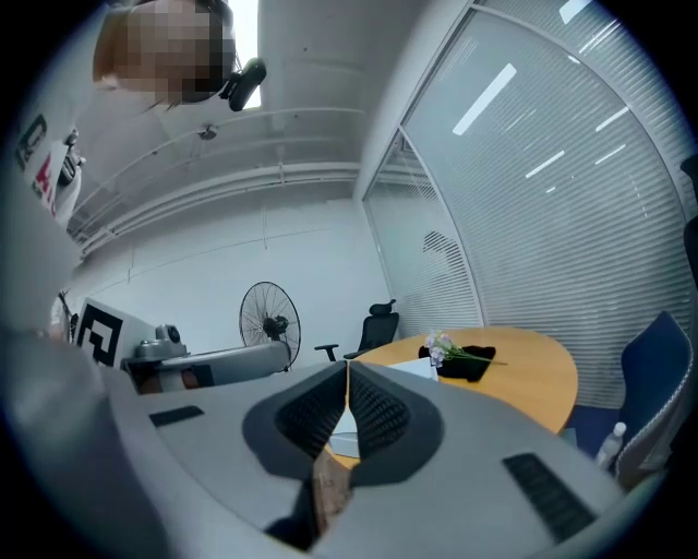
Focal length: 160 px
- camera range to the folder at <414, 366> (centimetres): 50
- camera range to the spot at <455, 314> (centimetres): 107
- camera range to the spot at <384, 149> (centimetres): 135
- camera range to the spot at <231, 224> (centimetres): 198
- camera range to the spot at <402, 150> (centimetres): 118
